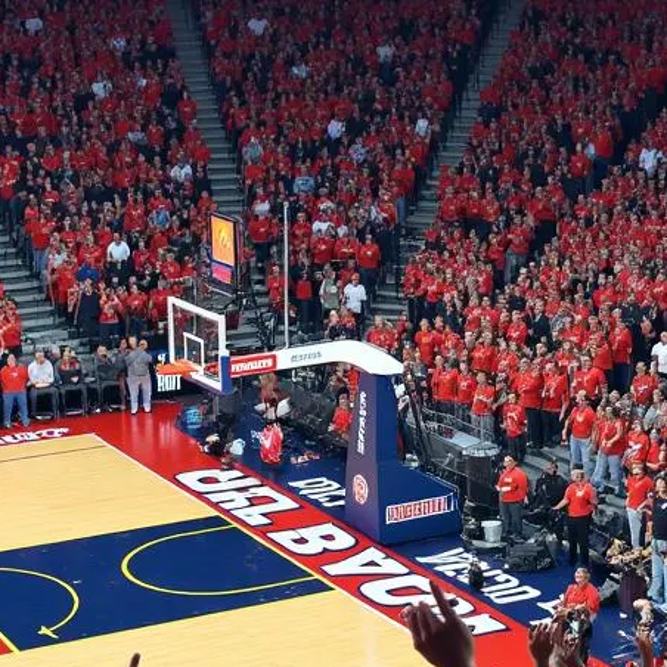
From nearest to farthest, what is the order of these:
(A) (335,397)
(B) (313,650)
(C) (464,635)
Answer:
(C) (464,635) → (B) (313,650) → (A) (335,397)

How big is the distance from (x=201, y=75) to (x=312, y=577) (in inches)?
815

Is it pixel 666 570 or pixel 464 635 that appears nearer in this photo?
pixel 464 635

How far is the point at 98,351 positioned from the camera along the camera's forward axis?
117 feet

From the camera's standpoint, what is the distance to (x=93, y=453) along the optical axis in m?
32.9

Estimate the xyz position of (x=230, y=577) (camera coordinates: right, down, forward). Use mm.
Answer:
(-1402, 3347, 26643)

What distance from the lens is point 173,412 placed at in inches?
1397

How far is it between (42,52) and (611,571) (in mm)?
21869

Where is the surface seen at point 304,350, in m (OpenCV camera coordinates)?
(-0.43, 0.26, 29.31)

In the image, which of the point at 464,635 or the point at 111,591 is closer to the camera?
the point at 464,635

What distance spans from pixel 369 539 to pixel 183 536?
2.73 m

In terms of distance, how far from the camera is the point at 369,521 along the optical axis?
2823cm

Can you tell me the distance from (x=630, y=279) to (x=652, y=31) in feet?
40.5

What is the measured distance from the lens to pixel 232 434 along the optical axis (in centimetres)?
3312

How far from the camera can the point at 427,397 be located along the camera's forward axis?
1247 inches

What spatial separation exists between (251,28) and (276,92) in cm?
332

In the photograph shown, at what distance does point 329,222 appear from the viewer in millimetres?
37741

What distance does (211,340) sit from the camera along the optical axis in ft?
113

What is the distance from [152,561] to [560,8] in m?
22.0

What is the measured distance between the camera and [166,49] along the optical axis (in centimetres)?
4435

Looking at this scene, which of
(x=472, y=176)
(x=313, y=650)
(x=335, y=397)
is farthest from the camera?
(x=472, y=176)

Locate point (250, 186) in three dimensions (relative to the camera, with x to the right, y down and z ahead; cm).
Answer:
(-167, -297, 3962)

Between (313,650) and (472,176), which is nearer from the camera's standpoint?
(313,650)
